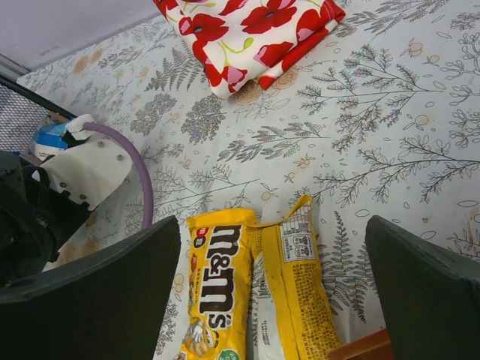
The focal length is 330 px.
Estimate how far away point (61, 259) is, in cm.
37.6
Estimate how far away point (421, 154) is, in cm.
22.9
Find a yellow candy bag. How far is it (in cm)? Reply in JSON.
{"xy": [214, 340], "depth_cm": 22.3}
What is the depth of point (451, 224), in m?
0.204
